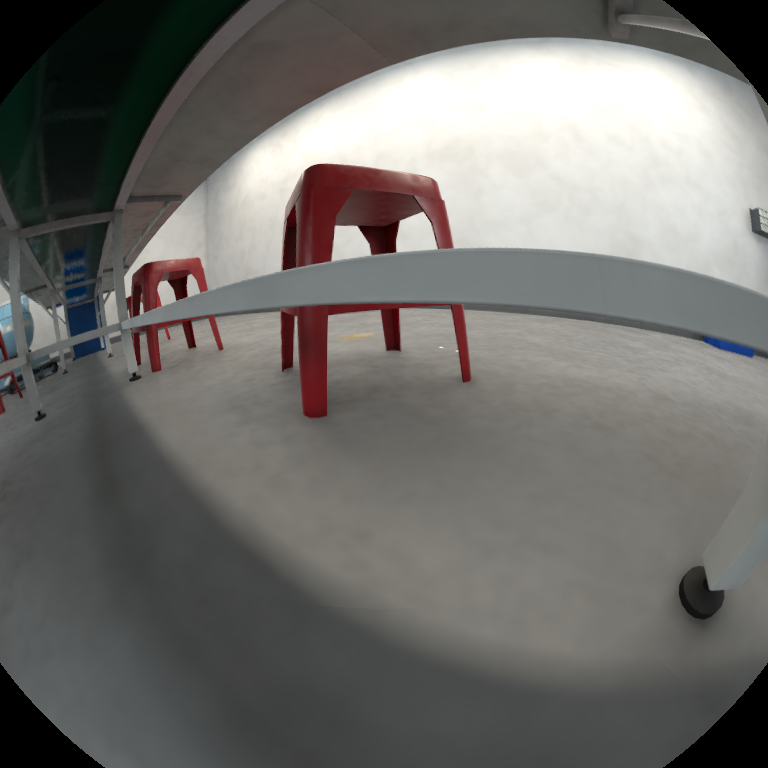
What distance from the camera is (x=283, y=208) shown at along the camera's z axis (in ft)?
9.710

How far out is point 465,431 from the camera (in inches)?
16.17

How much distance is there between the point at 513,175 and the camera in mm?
1674

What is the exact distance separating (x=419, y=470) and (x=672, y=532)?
312 mm

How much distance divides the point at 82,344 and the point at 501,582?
4.319 m

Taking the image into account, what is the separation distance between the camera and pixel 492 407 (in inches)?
18.99

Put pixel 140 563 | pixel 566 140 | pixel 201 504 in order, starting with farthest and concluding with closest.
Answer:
pixel 566 140, pixel 201 504, pixel 140 563

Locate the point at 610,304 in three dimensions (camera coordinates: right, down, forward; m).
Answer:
(0.098, -0.034, 0.094)

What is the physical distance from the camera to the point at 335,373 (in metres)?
0.721

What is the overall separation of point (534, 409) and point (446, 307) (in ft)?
6.713

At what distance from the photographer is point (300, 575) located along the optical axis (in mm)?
192

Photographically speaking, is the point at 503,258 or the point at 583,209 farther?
the point at 583,209

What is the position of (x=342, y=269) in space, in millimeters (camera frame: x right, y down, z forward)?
(-25, -69, 161)

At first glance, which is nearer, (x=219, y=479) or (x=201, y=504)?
(x=201, y=504)

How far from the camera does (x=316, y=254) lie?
42.3 centimetres

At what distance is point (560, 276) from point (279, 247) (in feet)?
12.413

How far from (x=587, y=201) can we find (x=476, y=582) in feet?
8.073

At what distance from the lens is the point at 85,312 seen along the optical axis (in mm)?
2058

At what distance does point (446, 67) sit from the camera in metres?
1.442

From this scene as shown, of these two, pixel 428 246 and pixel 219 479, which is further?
pixel 428 246

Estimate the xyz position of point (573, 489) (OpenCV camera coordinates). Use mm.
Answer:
(215, 120, 260)

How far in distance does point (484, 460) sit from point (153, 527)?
406 mm

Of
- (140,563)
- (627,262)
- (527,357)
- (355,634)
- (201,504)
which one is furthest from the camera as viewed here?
(527,357)
